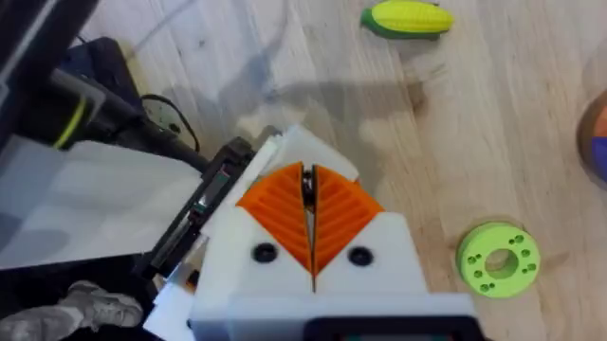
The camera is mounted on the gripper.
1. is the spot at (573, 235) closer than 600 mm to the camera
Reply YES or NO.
YES
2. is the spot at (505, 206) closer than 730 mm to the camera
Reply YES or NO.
YES
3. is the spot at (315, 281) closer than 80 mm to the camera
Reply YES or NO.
NO
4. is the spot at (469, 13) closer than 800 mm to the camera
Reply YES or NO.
YES
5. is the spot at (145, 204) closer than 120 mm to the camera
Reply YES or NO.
NO
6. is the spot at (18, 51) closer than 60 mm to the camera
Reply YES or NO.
NO
